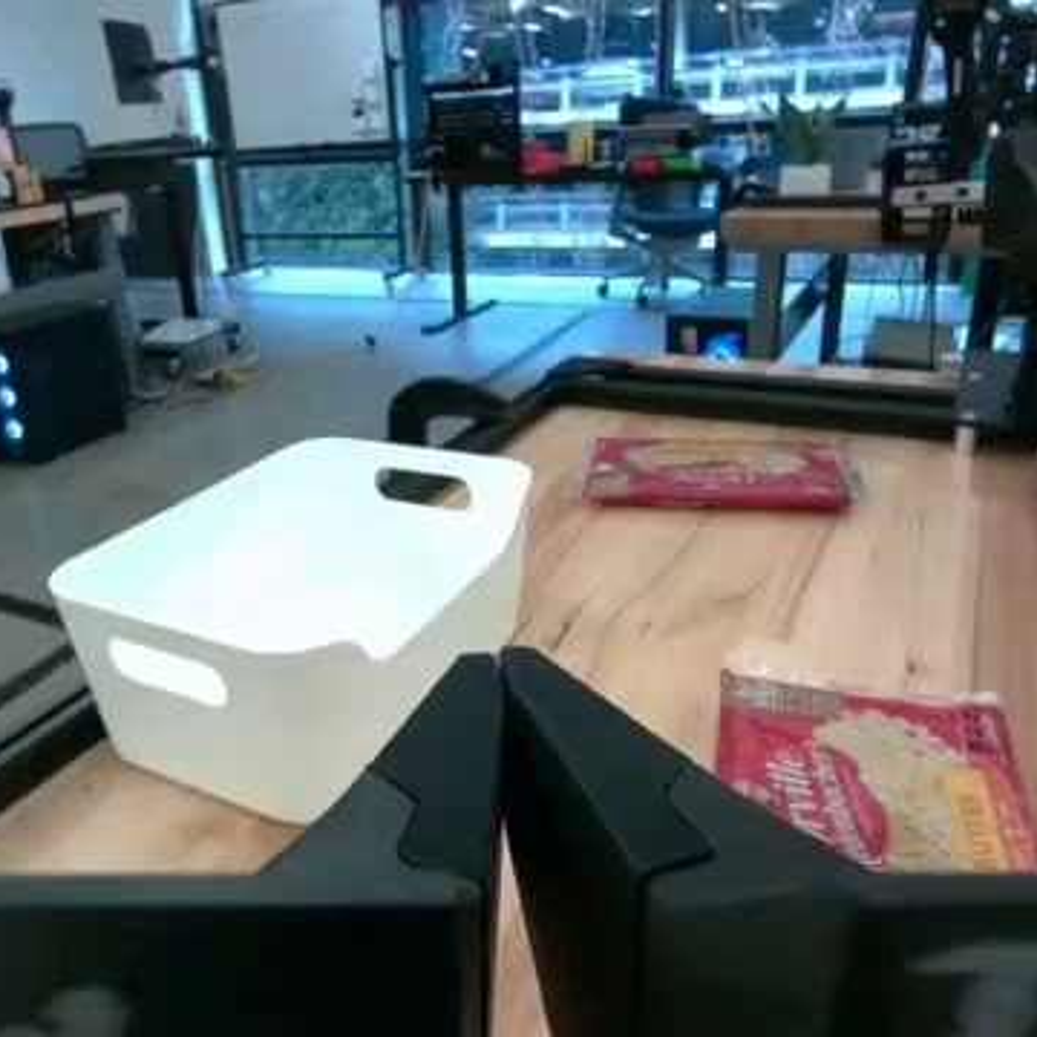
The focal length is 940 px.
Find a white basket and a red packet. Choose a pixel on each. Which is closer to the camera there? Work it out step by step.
White basket: at (272, 617), depth ~ 48.8 cm
Red packet: at (675, 473), depth ~ 62.8 cm
Comparison: 48.8 < 62.8
Answer: white basket
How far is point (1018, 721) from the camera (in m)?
0.378
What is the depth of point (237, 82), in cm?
497.8
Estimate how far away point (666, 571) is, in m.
0.522
